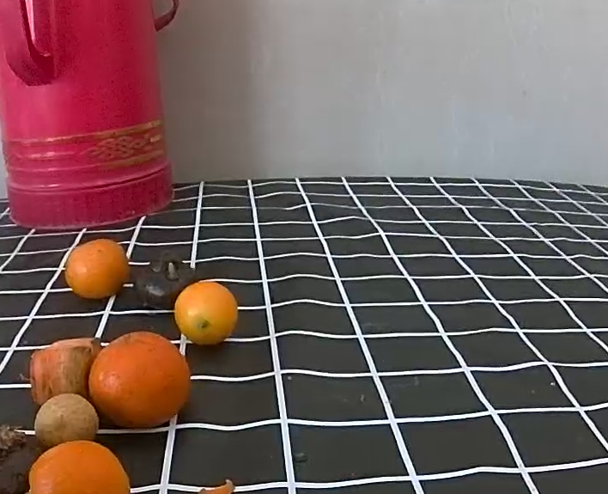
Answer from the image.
Operator: From the camera, how far is the spot at pixel (x=228, y=252)?
Options: 9.3 inches | 17.7 inches
Robot: 17.7 inches
Operator: From the camera, how far is the black checked cloth at pixel (x=477, y=386)?
Options: 24.7 inches | 11.6 inches
Robot: 11.6 inches
Operator: From the camera, how far is the small tan round fruit at pixel (x=67, y=420)?
Options: 8.7 inches | 5.5 inches
Robot: 8.7 inches
Operator: From the camera, how far is the spot at pixel (x=375, y=468)?
Options: 4.8 inches | 9.2 inches
Robot: 9.2 inches
Operator: From the camera, how far is the spot at pixel (x=355, y=425)?
Options: 3.5 inches | 10.2 inches | 17.5 inches | 6.0 inches
Robot: 10.2 inches
